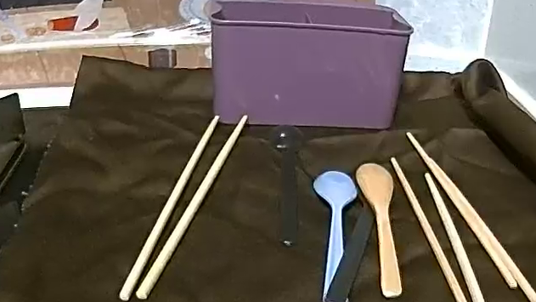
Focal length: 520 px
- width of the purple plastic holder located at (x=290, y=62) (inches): 7.0
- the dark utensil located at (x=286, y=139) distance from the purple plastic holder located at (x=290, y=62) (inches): 2.8
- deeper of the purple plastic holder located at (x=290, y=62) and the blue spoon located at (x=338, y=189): purple plastic holder
